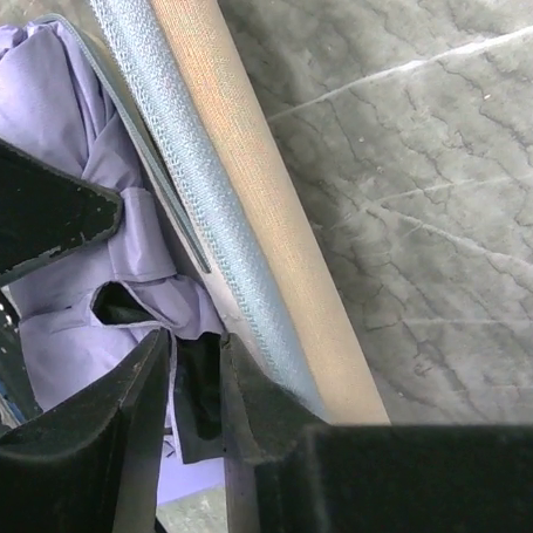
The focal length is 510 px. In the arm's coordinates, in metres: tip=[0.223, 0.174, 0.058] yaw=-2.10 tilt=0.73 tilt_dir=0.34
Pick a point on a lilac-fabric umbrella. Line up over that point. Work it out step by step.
Lilac-fabric umbrella: at (21, 82)
Where the gripper would land: (202, 334)
Error right in the picture ≈ -0.065 m
Error up in the picture ≈ 0.070 m
Picture right, in the arm's axes = (cos(yaw), sin(yaw)) = (cos(-2.10), sin(-2.10)) = (-0.505, -0.863)
Picture up, in the arm's axes = (-sin(yaw), cos(yaw)) = (0.863, -0.505)
Move = error right × picture right + error up × picture up = -0.065 × (-0.505, -0.863) + 0.070 × (0.863, -0.505) = (0.093, 0.021) m
New position = tip + move = (0.223, 0.174) + (0.093, 0.021) = (0.316, 0.195) m
Length of the move = √(0.093² + 0.021²) = 0.095 m
Lined up already (within 0.02 m)? 0.095 ≥ 0.02, so no
